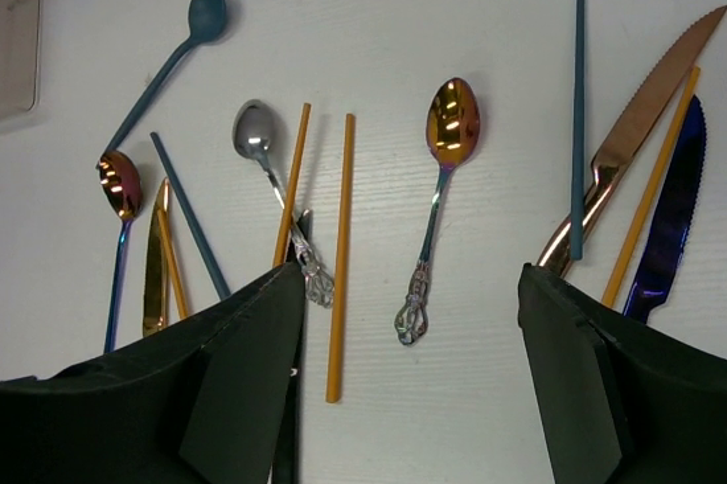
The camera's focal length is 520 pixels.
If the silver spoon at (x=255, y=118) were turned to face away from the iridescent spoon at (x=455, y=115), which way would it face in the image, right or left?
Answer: Left
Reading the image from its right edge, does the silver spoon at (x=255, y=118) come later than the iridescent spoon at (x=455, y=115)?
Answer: Yes
